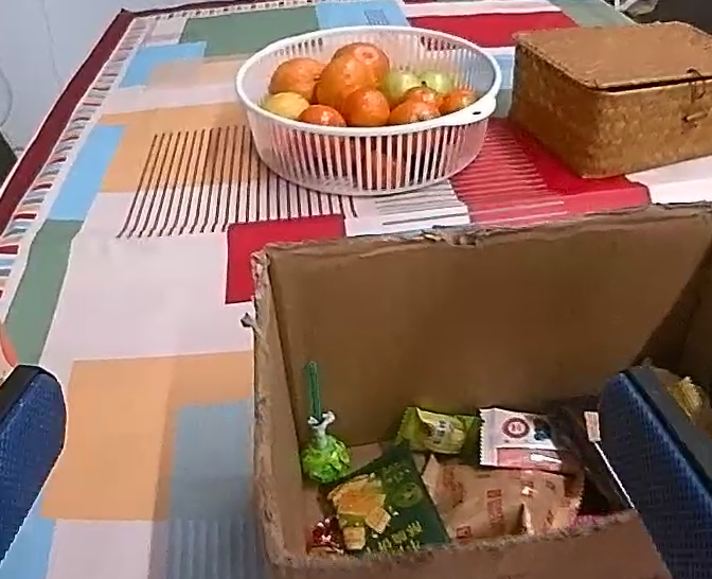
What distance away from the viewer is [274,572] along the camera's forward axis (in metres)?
0.168

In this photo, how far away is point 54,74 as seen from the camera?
183.0cm

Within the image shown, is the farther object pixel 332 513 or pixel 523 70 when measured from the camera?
pixel 523 70

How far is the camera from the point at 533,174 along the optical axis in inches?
22.90

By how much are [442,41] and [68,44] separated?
63.63 inches

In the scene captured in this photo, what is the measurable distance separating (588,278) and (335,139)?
282mm

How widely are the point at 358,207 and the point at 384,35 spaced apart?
0.265 metres

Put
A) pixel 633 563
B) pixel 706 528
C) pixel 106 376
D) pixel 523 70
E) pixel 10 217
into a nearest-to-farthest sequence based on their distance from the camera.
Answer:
pixel 706 528, pixel 633 563, pixel 106 376, pixel 10 217, pixel 523 70

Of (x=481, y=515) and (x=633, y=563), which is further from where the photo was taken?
(x=481, y=515)

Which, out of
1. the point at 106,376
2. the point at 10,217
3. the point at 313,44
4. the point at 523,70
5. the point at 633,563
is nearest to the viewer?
the point at 633,563

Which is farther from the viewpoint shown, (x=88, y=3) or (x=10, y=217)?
(x=88, y=3)

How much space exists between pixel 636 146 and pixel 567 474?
1.199 ft

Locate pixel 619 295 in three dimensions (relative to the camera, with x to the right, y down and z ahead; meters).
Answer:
(0.131, 0.006, 0.307)

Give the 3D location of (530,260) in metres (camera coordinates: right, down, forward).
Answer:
(0.078, -0.012, 0.285)

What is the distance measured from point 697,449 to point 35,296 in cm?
48.7

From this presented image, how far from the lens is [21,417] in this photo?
99mm

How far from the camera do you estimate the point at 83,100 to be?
760mm

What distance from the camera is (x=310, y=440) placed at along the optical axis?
1.099 feet

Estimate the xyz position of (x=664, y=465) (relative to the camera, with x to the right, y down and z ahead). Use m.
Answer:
(0.049, 0.030, 0.094)

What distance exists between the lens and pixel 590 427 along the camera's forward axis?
1.039 feet

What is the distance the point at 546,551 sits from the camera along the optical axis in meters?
0.169

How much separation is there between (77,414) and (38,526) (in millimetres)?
86

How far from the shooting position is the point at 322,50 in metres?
0.702
